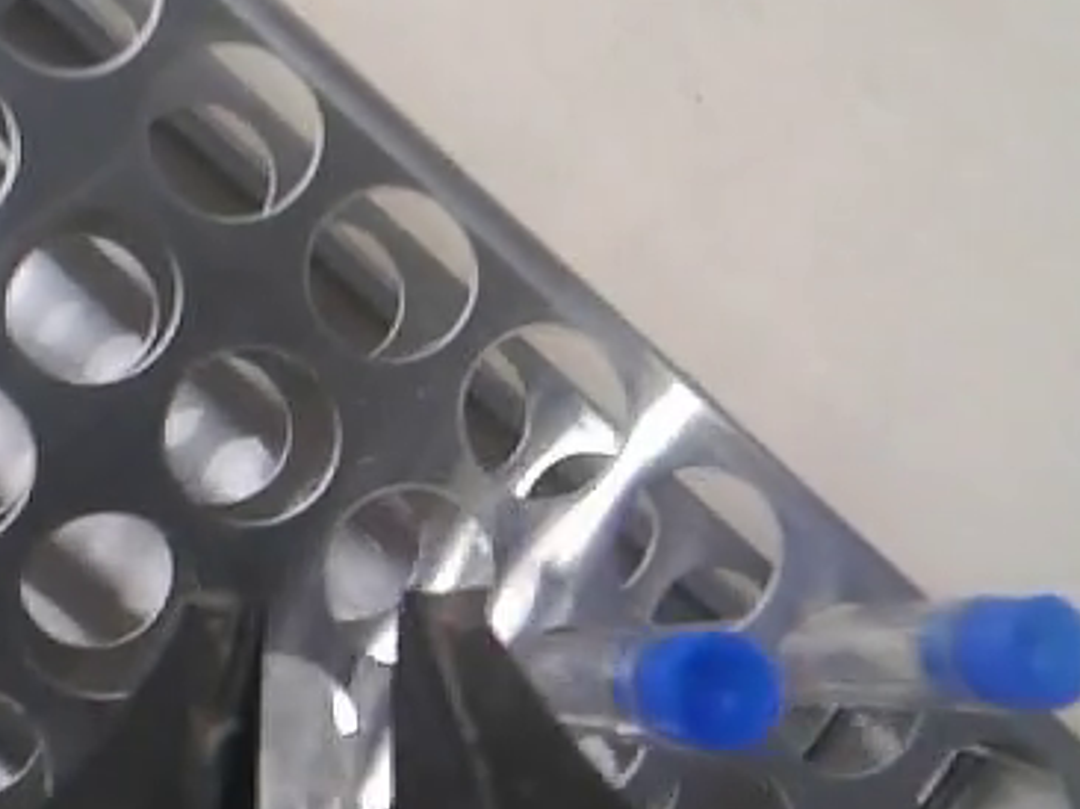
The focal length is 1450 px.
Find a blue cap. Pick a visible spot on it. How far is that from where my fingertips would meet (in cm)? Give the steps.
Where the fingertips would meet: at (331, 698), depth ~ 12.0 cm
Blue cap: at (706, 683), depth ~ 14.5 cm
Forward = object depth - fingertip depth = 14.5 - 12.0 = 2.5 cm
Right of the fingertips ~ 3.7 cm
Down from the fingertips ~ 0.5 cm
Straight-line distance = sqrt(forward**2 + right**2 + down**2) = sqrt(2.5**2 + 3.7**2 + 0.5**2) = 4.5 cm
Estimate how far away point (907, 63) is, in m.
0.281
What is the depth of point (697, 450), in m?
0.181
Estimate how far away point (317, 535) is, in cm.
17.5
